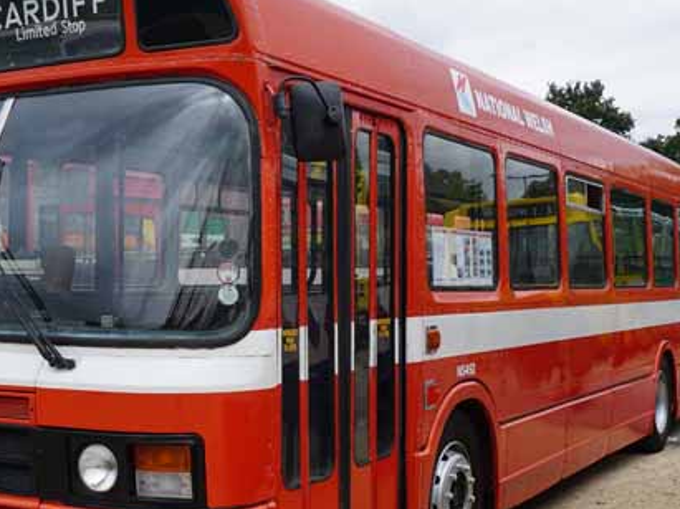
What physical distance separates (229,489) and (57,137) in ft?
5.35

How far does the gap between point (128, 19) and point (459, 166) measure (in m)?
2.63

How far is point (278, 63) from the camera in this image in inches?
179

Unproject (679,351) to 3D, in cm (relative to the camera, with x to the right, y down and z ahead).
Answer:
(362, 104, 1183)

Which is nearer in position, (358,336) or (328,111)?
(328,111)

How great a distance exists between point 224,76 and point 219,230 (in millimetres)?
623

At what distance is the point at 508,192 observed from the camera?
716 centimetres

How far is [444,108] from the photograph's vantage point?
6.31 metres

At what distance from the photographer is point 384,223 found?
18.2ft

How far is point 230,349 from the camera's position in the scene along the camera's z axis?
4.16 metres

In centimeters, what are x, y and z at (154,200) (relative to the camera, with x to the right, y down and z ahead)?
(-73, -21, 422)

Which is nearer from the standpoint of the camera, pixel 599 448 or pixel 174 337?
pixel 174 337

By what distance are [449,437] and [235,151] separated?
260cm

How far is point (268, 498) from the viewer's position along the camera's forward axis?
168 inches

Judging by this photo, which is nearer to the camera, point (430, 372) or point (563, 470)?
point (430, 372)

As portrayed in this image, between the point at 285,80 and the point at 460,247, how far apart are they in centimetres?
220

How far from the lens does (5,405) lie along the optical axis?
4.21m

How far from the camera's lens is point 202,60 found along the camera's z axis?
4324mm

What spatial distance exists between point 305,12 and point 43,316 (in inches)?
71.5

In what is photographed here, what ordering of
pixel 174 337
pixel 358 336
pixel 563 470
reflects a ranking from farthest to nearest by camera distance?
pixel 563 470 > pixel 358 336 > pixel 174 337

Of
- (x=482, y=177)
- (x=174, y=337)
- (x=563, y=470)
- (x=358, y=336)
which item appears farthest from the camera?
(x=563, y=470)

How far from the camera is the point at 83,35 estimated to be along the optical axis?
4.47m

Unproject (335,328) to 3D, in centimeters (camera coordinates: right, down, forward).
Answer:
(-2, 34, 497)
